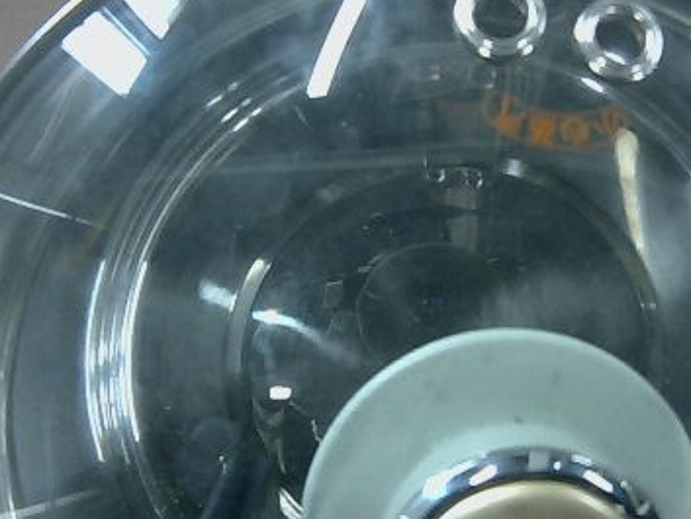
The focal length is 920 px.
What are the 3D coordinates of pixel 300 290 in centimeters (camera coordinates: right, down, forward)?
(-1.2, 0.9, 26.2)

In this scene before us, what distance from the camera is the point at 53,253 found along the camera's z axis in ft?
0.618

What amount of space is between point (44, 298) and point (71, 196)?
0.85 inches

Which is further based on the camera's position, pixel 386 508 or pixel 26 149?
pixel 26 149

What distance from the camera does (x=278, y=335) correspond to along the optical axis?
0.869ft

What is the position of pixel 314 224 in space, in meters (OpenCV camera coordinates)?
(-0.009, -0.010, 0.261)

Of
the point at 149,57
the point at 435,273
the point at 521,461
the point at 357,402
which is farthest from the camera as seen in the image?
the point at 435,273

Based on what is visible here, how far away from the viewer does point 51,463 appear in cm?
19.6

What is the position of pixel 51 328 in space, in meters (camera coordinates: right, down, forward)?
(-0.059, 0.014, 0.192)

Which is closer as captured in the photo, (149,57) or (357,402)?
(357,402)

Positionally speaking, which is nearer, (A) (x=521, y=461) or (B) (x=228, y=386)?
(A) (x=521, y=461)

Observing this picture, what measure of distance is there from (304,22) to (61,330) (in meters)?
0.087

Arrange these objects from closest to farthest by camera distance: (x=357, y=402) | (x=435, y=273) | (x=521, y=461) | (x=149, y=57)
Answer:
1. (x=521, y=461)
2. (x=357, y=402)
3. (x=149, y=57)
4. (x=435, y=273)

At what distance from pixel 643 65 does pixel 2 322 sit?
0.139m

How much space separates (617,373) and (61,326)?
11.2 cm

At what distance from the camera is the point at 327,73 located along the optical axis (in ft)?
0.499

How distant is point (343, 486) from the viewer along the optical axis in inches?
5.85

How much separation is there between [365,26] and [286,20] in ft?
0.042

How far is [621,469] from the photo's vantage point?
13.3 centimetres

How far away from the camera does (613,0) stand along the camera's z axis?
0.590 feet

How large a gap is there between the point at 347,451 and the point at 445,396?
0.019 metres

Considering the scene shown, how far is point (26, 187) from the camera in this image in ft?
0.601

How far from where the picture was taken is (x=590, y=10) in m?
0.183
